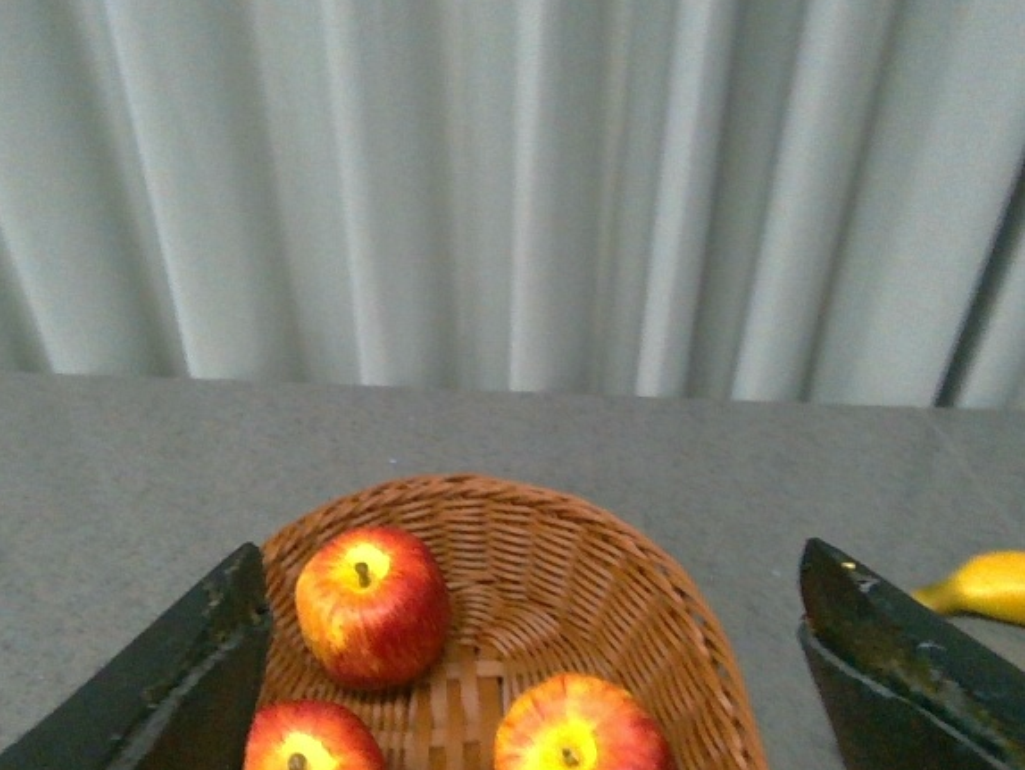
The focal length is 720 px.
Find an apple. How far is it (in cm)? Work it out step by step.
Pixel: (579, 749)
Opposite edges: (495, 746), (668, 746)
Span in pixels = 668 - 495 = 173 px
True span ≈ 6.3 cm
Distance from the camera = focal length * true span / span in pixels = 720 * 6.3 / 173 = 26.2 cm
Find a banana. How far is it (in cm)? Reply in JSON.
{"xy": [986, 586], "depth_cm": 38.2}
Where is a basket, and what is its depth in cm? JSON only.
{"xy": [558, 588], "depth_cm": 38.1}
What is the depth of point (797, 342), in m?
0.576
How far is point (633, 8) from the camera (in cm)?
48.4
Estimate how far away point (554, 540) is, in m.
0.380
